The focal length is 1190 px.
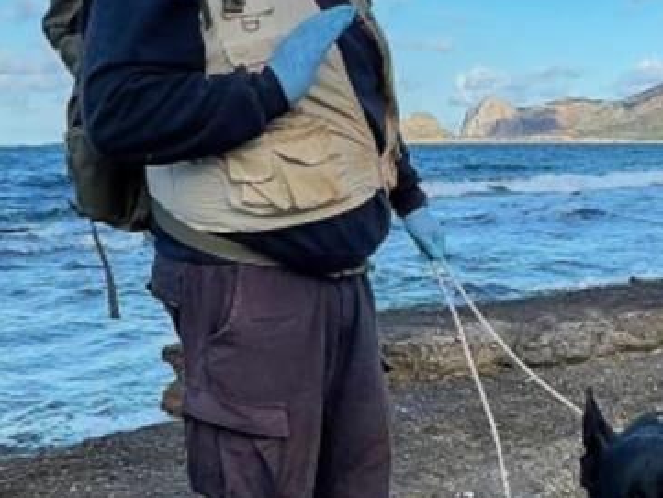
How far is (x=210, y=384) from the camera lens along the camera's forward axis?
3.26 m

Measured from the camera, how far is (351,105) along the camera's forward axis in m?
3.35

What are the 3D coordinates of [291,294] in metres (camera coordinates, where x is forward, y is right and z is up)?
(3.28, -0.11, -0.13)

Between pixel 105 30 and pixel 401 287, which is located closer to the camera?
pixel 105 30

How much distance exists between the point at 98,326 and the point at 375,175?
9.77 meters

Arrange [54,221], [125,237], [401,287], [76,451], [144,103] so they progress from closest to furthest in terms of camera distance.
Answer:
1. [144,103]
2. [76,451]
3. [401,287]
4. [125,237]
5. [54,221]

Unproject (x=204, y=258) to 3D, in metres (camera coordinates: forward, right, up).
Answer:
(3.26, -0.33, -0.03)

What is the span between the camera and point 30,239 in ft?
76.3

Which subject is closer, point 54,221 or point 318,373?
point 318,373

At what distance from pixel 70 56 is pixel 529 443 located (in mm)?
3397

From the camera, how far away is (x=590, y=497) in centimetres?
301

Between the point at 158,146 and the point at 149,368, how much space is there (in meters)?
7.51

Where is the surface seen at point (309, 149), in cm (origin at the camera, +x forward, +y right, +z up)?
(319, -5, 26)

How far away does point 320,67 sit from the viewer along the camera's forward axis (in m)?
3.20

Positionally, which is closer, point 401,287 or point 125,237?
point 401,287

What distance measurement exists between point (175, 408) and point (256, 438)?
14.4ft

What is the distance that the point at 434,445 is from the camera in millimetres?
6008

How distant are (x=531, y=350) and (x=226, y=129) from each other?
567cm

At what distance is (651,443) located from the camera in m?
2.82

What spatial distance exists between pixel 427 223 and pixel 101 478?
269 centimetres

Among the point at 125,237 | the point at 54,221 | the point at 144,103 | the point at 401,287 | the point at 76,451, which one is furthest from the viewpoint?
the point at 54,221

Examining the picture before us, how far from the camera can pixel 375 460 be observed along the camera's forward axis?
3.61m

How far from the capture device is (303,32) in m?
3.07
